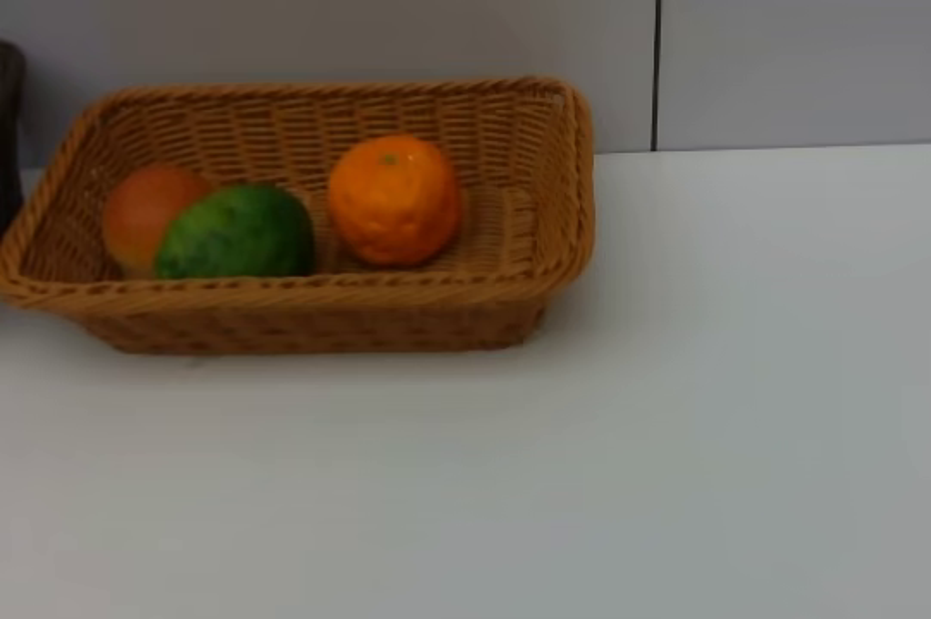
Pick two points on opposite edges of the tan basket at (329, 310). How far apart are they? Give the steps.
Actual span ≈ 29.0 cm
Edges: (12, 225), (594, 211)
Apparent span = sqrt((594 - 12)^2 + (225 - 211)^2) = 582 px
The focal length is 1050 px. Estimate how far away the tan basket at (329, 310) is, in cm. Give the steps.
Distance = focal length * actual span / apparent span = 1050 * 29.0 / 582 = 52.3 cm
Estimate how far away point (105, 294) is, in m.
0.493
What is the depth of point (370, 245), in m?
0.558
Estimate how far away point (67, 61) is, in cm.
61.8
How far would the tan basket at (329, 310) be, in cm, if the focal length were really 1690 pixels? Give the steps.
Distance = focal length * actual span / apparent span = 1690 * 29.0 / 582 = 84.2 cm
